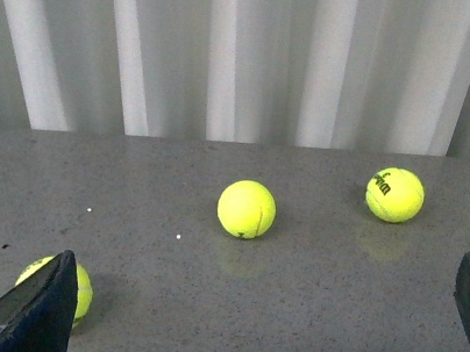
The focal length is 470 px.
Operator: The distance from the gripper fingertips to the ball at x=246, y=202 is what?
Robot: 422mm.
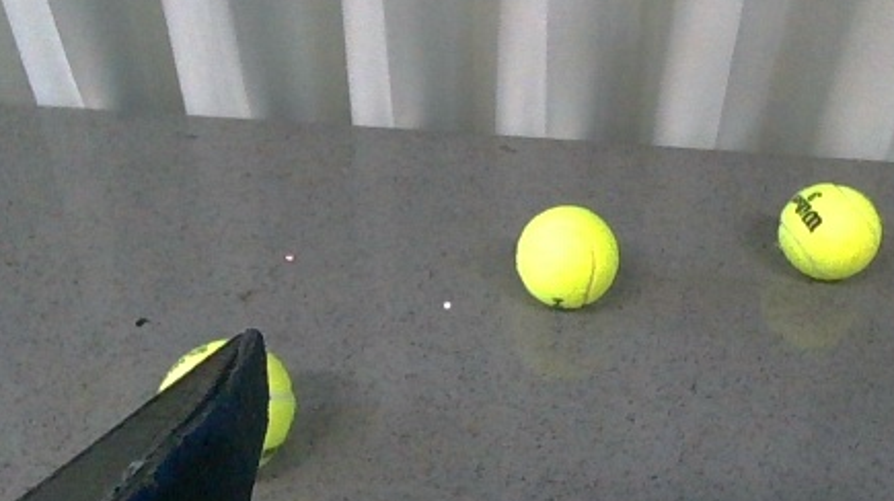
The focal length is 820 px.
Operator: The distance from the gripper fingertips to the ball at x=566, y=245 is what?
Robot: 422mm.
